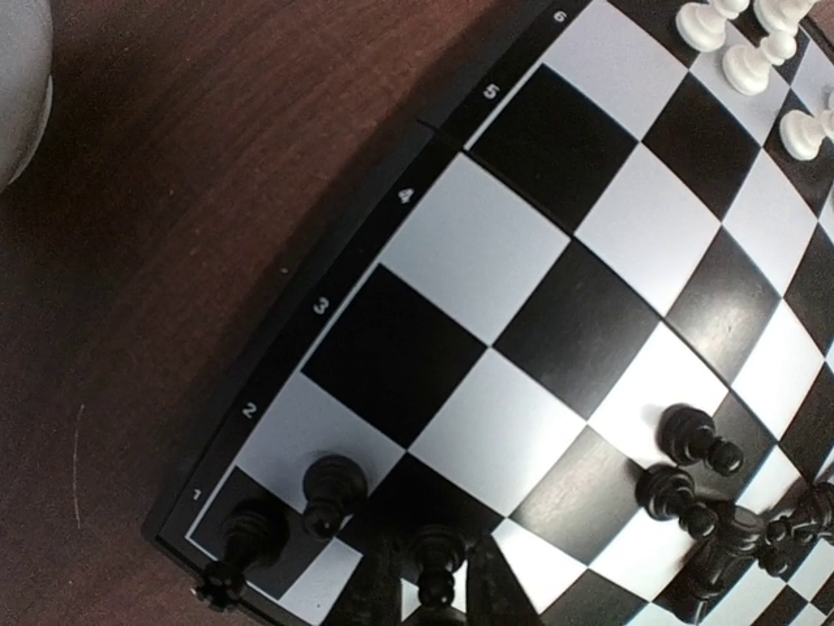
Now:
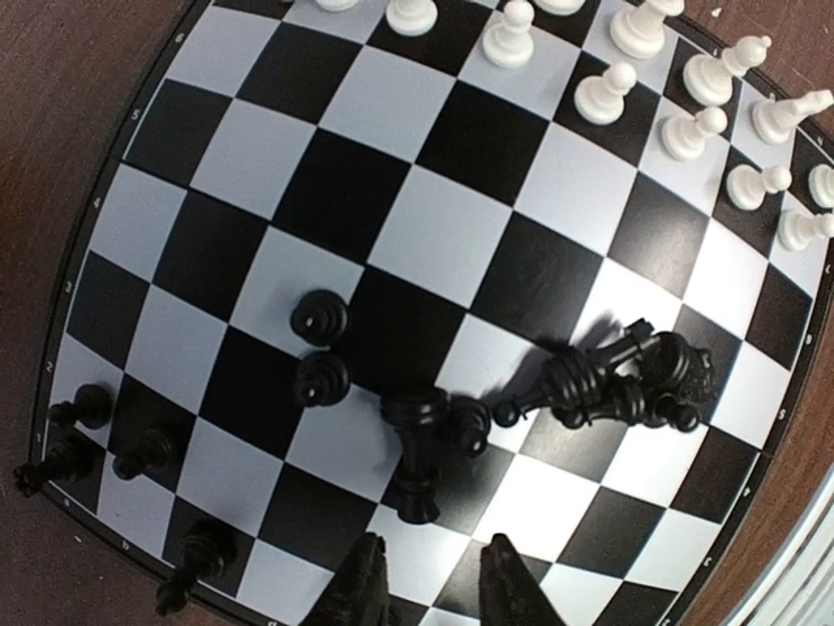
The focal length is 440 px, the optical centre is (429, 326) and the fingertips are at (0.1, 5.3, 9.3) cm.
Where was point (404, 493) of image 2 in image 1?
[697, 597]
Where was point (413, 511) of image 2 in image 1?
[699, 614]
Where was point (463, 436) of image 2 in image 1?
[775, 559]
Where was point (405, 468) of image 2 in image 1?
[708, 580]
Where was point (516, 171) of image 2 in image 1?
out of view
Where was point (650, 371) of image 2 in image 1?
out of view
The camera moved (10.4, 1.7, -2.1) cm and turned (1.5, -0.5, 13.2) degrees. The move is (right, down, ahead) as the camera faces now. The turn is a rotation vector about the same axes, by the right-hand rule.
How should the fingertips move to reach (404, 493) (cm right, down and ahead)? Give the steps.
Same point in image 1: (697, 597)
Lens distortion: too large to triangulate
Estimated depth ≈ 11.6 cm
Right of the camera ≈ -0.7 cm
Down from the camera ≈ 4.6 cm
From the fingertips = (right, down, depth) - fingertips = (-0.7, 4.6, 11.6) - (0.1, 5.3, 9.3) = (-0.8, -0.7, 2.3) cm
Between the fingers? no
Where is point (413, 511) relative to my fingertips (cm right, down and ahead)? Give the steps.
Same point in image 1: (699, 614)
Lens distortion: too large to triangulate
Estimated depth ≈ 11.6 cm
Right of the camera ≈ -0.4 cm
Down from the camera ≈ 5.2 cm
From the fingertips = (right, down, depth) - fingertips = (-0.4, 5.2, 11.6) - (0.1, 5.3, 9.3) = (-0.5, -0.1, 2.3) cm
Between the fingers? no
